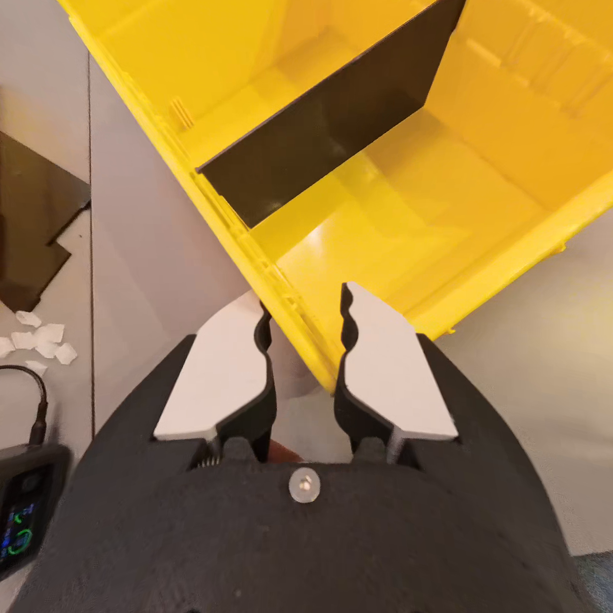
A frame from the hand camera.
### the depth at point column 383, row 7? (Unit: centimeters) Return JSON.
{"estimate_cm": 19.4}

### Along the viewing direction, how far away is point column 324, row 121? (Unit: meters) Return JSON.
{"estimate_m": 0.167}

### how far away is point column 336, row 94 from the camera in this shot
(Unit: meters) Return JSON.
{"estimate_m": 0.155}

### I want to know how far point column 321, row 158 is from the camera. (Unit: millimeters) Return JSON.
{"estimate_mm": 194}

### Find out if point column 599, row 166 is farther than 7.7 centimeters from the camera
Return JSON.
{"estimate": true}

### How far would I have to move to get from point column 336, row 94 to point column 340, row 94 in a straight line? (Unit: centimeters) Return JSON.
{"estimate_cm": 0.3}

